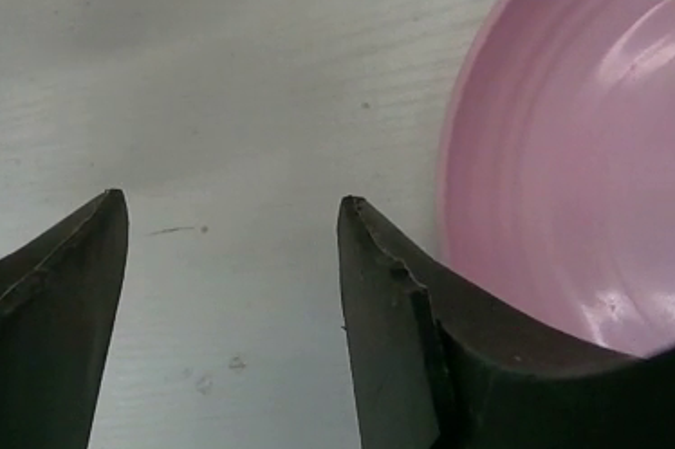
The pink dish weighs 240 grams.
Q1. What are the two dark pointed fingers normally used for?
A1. They are used to grip and pick up objects.

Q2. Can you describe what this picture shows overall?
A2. Two dark gripper fingers reach in from the bottom of the view over a pale, slightly marked surface. A shiny pink round dish is partly visible on the right. Nothing is held between the fingers.

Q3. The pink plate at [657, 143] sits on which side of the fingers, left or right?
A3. Right.

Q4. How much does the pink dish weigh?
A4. 240 grams

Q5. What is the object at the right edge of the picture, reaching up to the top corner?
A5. A pink plate or shallow bowl

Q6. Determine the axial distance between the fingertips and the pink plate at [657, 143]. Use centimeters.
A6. 4.2 centimetres.

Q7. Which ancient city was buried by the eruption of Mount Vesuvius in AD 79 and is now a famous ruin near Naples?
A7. The Roman city of Pompeii was buried by that eruption.

